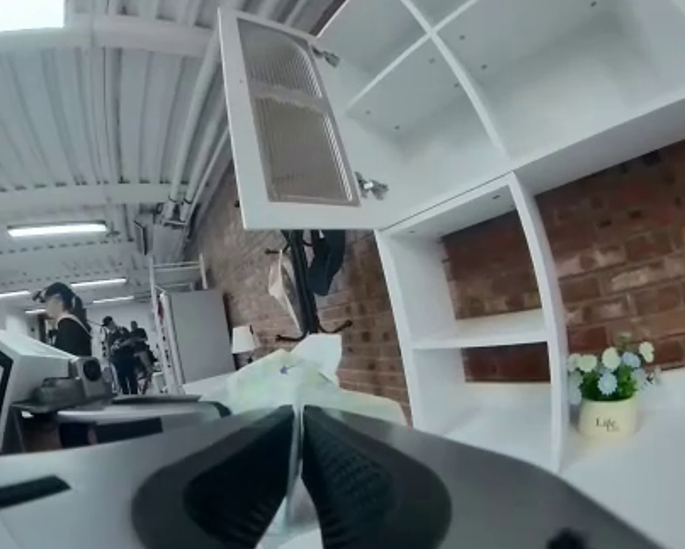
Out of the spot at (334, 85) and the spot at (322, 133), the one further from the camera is the spot at (334, 85).
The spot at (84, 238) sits 107in from the camera.
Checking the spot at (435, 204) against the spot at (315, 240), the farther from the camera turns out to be the spot at (315, 240).
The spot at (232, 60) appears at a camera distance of 17in.
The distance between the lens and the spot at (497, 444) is 18in.
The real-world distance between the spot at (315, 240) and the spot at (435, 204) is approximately 19in.
